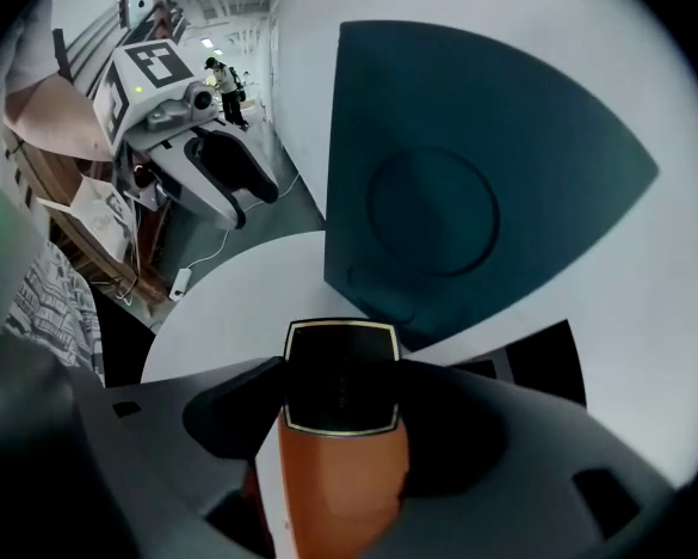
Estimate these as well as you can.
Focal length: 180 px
Measure how far the spot at pixel <310, 235> and the spot at pixel <303, 157> are from each other. (Unit: meters) 1.492 metres.
is the spot at pixel <303, 157> nearer to camera compared to the spot at pixel <394, 235> No.
The spot at pixel <180, 257> or the spot at pixel <286, 435>: which one is nearer the camera? The spot at pixel <286, 435>.
Farther one, the spot at pixel <310, 235> or the spot at pixel <376, 357>? The spot at pixel <310, 235>.
Would you say the spot at pixel <371, 161> sits under 0.05 metres away from the camera? No.
